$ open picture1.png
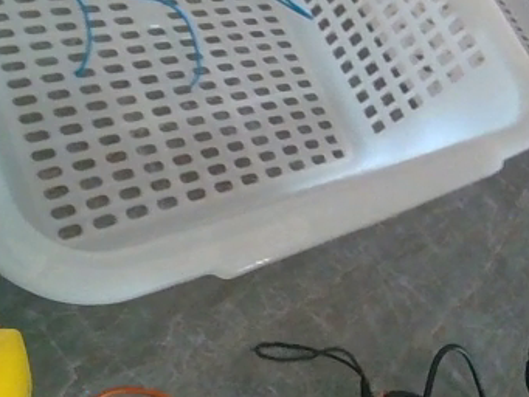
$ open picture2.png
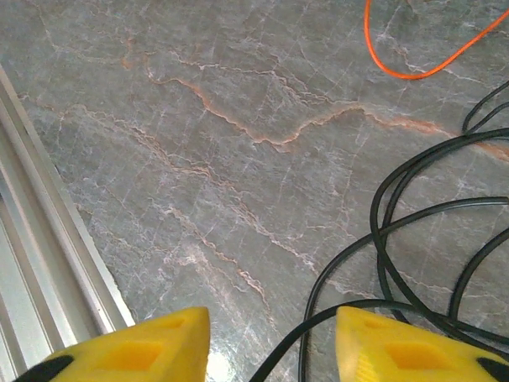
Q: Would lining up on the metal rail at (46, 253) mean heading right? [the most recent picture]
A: no
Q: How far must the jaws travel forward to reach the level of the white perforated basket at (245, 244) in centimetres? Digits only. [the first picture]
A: 8.2
